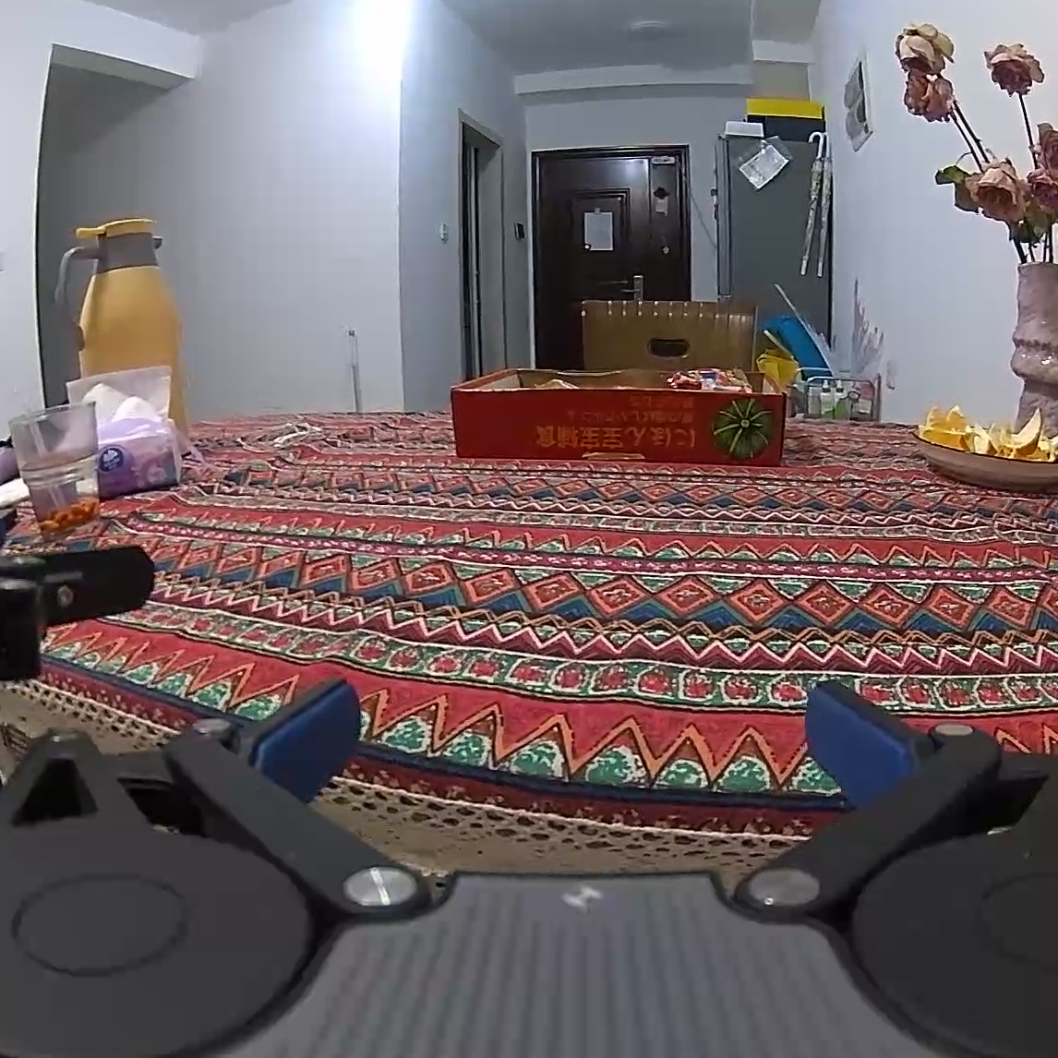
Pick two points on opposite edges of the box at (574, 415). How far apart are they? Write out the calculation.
Actual size ≈ 31.3 cm
Edges: (452, 413), (783, 419)
Apparent size = √((783 − 452)² + (419 − 413)²) = 331 px
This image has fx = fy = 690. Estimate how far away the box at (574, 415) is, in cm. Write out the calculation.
Distance = focal length × actual size / apparent size = 690 × 31.3 / 331 = 65.2 cm
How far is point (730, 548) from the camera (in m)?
0.408
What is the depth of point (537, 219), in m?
4.673
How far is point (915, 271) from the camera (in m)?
1.642
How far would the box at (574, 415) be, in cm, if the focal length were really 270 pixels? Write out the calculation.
Distance = focal length × actual size / apparent size = 270 × 31.3 / 331 = 25.5 cm
